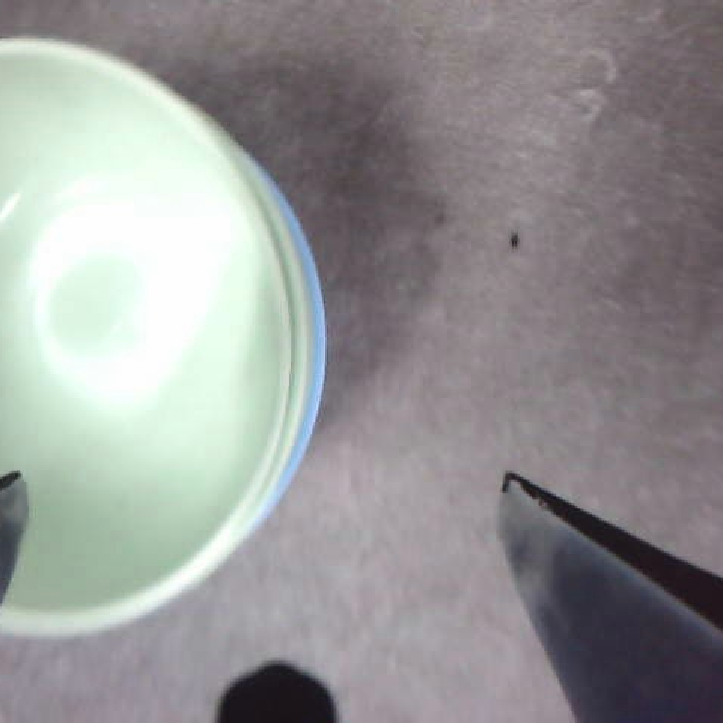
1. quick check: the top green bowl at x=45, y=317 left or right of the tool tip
left
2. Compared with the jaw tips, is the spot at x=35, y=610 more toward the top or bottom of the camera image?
Bottom
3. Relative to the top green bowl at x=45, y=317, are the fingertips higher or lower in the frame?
Lower
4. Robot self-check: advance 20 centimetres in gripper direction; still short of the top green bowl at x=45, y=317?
No
